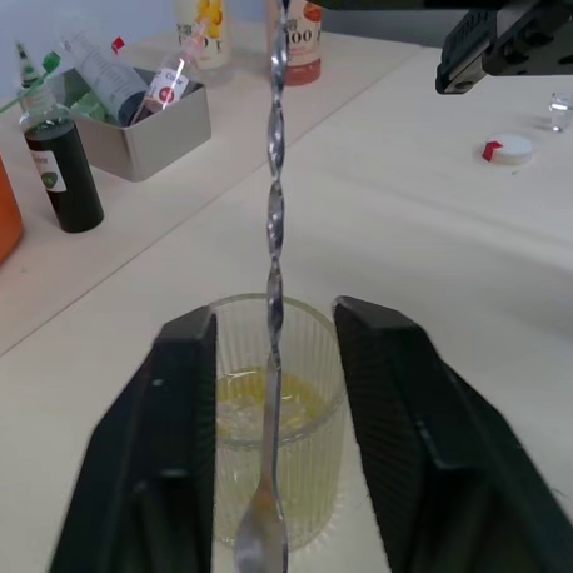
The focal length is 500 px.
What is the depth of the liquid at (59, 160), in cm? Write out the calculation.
Real span ≈ 8.9 cm
Opposite edges: (46, 121), (85, 231)
Apparent span = √((85 - 46)² + (231 - 121)²) = 117 px
Depth = focal length × real span / apparent span = 500 × 8.9 / 117 = 38.0 cm
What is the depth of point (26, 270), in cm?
37.8
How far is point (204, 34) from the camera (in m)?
0.549
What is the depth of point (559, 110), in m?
0.437
